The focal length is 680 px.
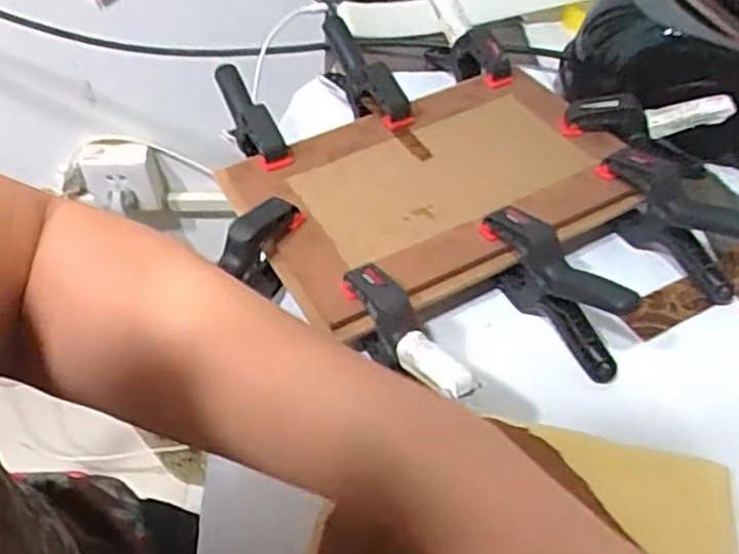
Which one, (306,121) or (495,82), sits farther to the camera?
(306,121)

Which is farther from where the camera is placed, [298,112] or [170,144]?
[170,144]

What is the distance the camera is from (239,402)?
0.25 metres

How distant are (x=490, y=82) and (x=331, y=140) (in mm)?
134

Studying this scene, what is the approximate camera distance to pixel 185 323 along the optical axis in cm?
25.4

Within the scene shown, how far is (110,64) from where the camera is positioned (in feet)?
2.65

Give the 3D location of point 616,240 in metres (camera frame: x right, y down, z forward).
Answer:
(0.166, -0.024, 0.457)

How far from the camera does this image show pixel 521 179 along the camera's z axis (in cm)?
44.3

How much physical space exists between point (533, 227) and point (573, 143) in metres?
0.12

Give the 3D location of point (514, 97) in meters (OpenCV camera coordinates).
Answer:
(0.109, -0.134, 0.509)

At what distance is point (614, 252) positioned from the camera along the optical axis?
1.499ft

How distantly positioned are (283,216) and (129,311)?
0.16 metres

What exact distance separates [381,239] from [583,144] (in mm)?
168

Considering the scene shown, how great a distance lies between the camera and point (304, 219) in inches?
16.81

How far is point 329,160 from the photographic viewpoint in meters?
0.47

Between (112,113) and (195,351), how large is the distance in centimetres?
71.2

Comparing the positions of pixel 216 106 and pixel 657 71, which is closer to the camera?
pixel 657 71

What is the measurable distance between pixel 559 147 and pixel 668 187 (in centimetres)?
8.5

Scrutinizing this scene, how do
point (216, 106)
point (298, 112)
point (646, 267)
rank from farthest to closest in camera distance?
1. point (216, 106)
2. point (298, 112)
3. point (646, 267)

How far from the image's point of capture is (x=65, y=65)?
81.2 cm

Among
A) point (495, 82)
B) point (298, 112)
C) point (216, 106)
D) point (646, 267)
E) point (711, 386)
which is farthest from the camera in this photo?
point (216, 106)

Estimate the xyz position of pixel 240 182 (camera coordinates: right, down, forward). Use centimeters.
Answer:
(-8.9, -6.6, 47.1)

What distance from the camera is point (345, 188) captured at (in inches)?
17.82
